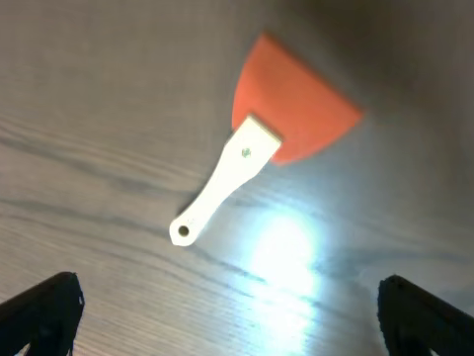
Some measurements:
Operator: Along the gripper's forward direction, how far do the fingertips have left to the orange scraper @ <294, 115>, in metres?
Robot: 0.171 metres
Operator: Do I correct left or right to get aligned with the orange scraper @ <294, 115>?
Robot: right
